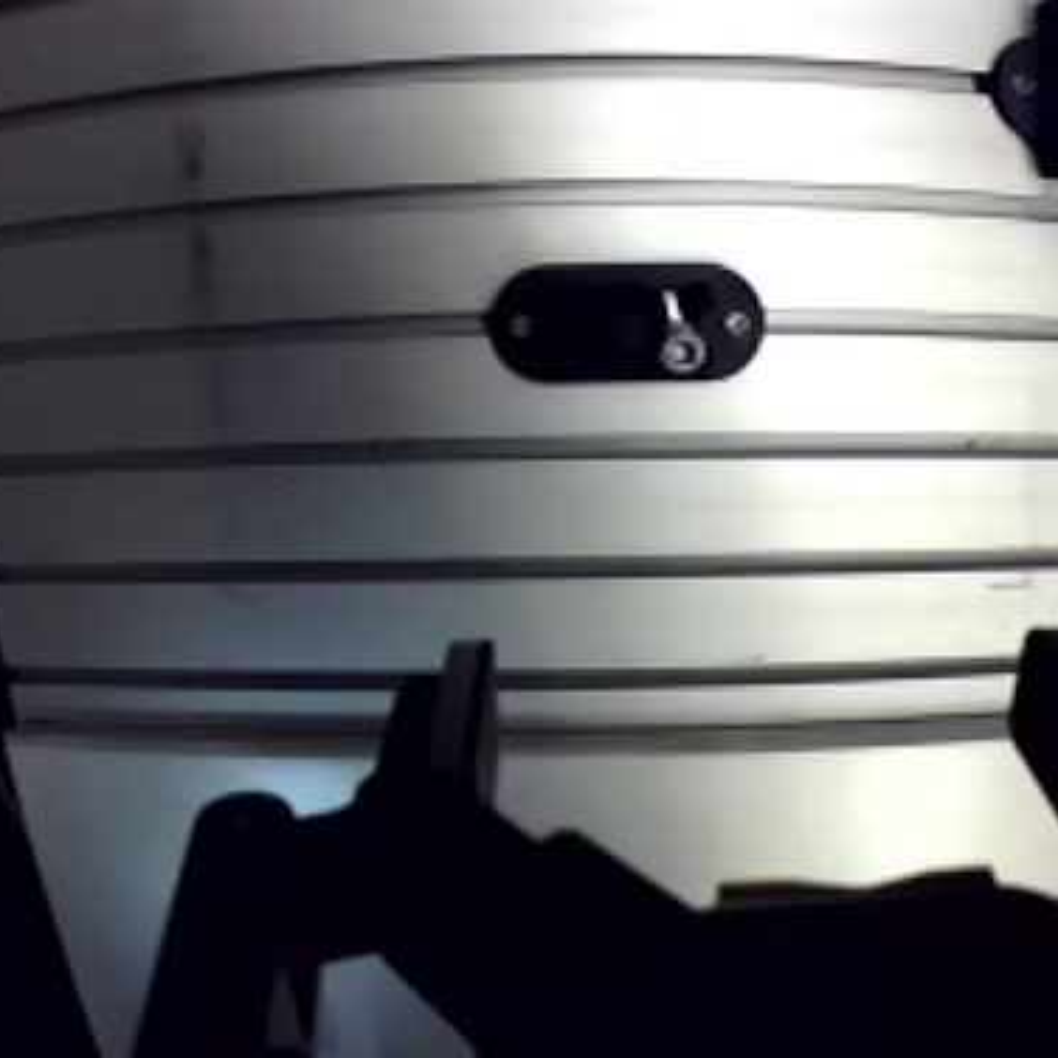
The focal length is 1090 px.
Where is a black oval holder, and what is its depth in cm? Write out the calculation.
Position in the image: (581, 322)
Edges: (485, 322), (763, 322)
Span in pixels = 763 - 485 = 278 px
Actual span ≈ 10.6 cm
Distance = focal length · actual span / span in pixels = 1090 · 10.6 / 278 = 41.6 cm
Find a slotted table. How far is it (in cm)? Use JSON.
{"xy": [507, 592], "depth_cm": 44.5}
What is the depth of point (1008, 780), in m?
0.46
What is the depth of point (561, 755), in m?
0.46
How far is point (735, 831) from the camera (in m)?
0.47
